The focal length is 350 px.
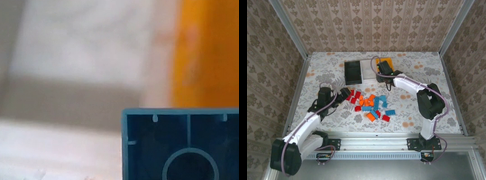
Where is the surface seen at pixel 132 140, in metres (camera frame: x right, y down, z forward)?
(0.003, 0.012, 0.082)

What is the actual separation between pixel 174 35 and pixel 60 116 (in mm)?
108

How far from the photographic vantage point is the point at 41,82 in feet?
0.741

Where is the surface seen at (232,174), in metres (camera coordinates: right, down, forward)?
(0.026, 0.020, 0.080)

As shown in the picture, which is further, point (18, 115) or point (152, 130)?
point (18, 115)

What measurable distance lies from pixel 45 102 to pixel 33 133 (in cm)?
5.3

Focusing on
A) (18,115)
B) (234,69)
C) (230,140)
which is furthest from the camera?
(18,115)

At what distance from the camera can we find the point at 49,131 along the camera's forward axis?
168mm

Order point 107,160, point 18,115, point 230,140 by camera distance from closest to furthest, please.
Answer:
point 230,140 < point 107,160 < point 18,115

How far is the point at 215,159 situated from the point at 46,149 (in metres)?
0.110

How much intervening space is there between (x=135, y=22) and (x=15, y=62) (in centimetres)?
7.8

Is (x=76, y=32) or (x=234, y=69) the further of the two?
(x=76, y=32)

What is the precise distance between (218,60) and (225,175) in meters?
0.132

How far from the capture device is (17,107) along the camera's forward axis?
8.85 inches

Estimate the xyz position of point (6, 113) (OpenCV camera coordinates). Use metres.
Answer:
(-0.066, 0.014, 0.225)

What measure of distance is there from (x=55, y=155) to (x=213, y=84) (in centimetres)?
9.4

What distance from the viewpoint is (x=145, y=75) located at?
21.2cm

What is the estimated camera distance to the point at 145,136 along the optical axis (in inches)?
3.26

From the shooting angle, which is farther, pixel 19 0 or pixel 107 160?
pixel 19 0

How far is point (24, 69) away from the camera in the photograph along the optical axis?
0.231 meters

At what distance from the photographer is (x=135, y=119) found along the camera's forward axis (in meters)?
0.083

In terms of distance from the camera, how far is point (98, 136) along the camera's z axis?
0.162 m

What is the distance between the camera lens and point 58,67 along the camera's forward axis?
0.741ft
